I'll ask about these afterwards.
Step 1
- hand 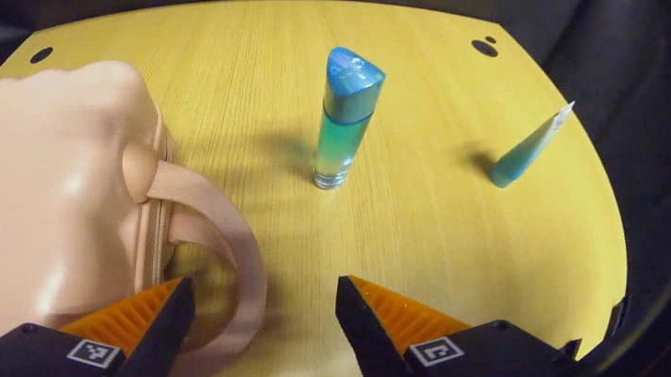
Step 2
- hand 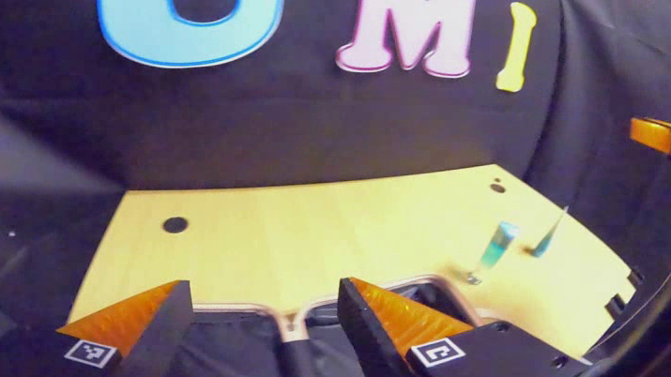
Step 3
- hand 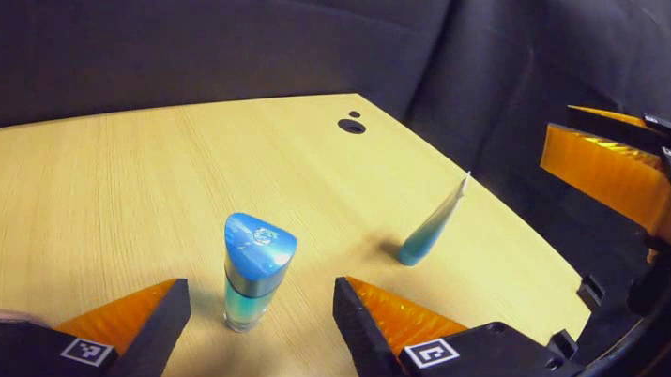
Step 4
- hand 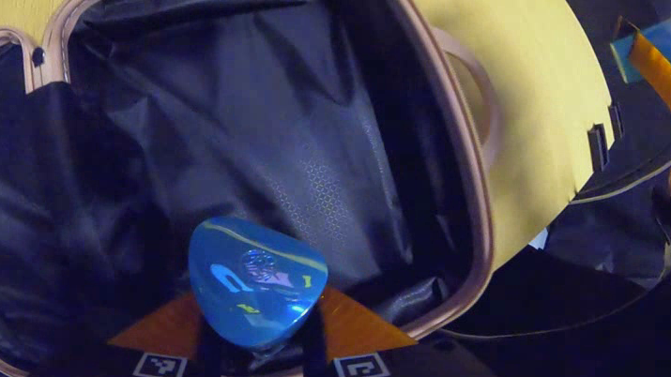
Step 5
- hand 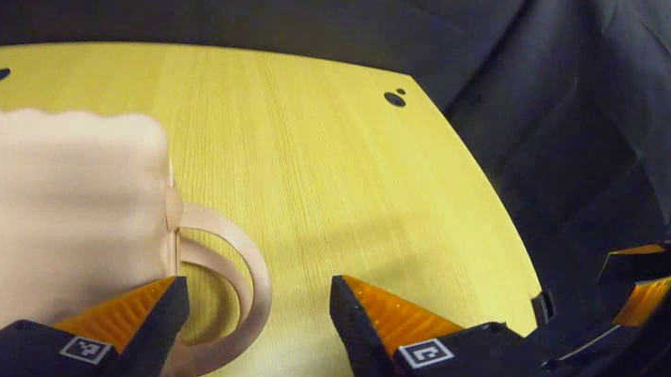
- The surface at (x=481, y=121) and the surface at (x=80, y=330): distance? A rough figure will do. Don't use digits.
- one hundred seven centimetres
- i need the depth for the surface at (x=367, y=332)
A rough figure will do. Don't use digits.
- ten centimetres
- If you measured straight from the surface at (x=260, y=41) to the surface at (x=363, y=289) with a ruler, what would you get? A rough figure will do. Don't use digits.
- fifty-eight centimetres
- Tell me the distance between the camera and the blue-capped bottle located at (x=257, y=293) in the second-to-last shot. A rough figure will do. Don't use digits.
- nine centimetres
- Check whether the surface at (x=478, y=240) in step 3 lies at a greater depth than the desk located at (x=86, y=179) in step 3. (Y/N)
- Y
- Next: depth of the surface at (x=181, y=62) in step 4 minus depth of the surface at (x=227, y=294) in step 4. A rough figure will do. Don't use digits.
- ten centimetres
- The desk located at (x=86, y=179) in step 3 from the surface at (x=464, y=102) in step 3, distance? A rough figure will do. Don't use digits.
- ninety-one centimetres
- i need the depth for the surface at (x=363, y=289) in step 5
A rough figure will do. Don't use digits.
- thirteen centimetres
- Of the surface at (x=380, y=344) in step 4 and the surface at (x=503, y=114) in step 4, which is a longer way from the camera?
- the surface at (x=503, y=114) in step 4
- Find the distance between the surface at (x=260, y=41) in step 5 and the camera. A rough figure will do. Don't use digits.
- fifty-three centimetres
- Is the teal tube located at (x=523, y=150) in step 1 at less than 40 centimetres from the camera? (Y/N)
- Y
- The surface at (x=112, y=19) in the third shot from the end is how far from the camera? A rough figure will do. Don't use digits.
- twenty-five centimetres
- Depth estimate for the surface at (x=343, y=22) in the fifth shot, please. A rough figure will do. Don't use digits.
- fifty-three centimetres
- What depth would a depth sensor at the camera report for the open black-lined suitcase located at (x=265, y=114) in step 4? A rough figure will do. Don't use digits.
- twenty-one centimetres
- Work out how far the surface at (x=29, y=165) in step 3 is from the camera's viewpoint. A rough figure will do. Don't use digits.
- twenty-four centimetres
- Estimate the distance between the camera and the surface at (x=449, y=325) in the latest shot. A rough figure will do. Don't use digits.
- ten centimetres
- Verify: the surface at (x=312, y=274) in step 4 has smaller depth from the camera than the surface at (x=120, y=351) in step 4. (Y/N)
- N
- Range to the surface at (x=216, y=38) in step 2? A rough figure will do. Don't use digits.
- thirty-eight centimetres
